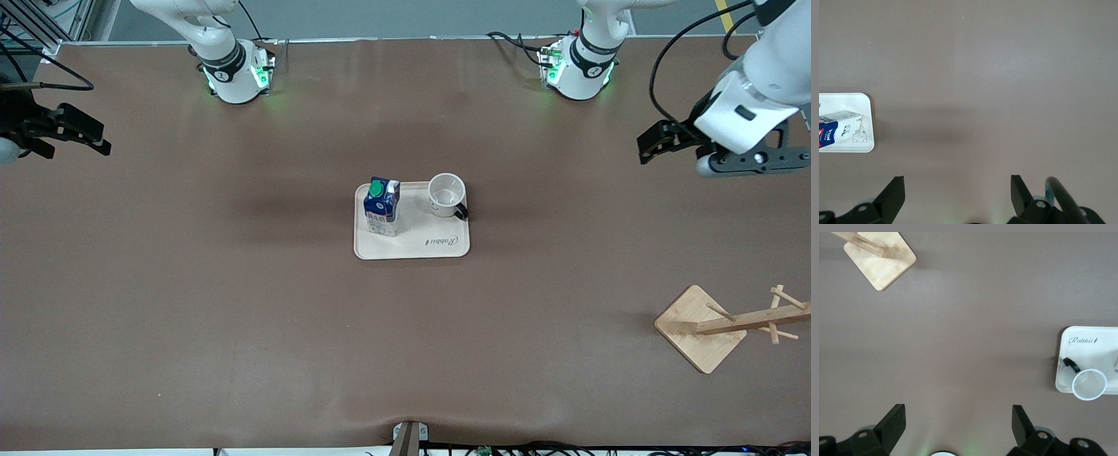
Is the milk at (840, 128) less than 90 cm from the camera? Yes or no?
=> yes
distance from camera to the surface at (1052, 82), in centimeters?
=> ~59.9 cm
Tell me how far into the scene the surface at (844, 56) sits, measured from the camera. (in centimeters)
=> ~61.7 cm
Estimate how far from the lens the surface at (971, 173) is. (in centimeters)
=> ~66.3 cm
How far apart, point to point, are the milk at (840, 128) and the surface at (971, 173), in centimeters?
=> ~45.6 cm
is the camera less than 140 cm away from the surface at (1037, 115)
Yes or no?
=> yes
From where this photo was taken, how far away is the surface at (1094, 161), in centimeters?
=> ~63.5 cm
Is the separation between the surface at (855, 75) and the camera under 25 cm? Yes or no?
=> no
